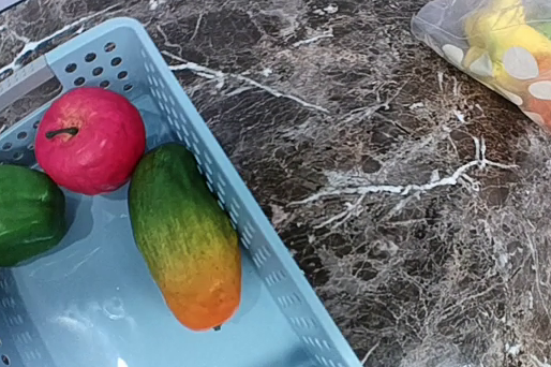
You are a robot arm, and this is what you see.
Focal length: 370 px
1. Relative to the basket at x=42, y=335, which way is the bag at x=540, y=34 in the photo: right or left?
Right.
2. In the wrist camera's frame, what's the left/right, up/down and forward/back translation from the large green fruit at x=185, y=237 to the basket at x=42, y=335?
4.7 inches to the left, 3.0 inches down and 0.8 inches forward.
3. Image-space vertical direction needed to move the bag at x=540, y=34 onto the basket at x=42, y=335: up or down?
Down.
